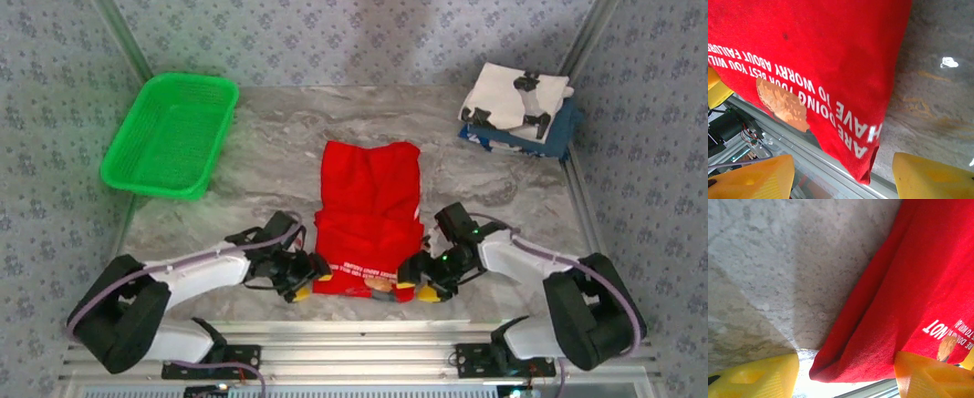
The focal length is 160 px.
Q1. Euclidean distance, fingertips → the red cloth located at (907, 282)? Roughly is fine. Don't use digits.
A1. Two inches.

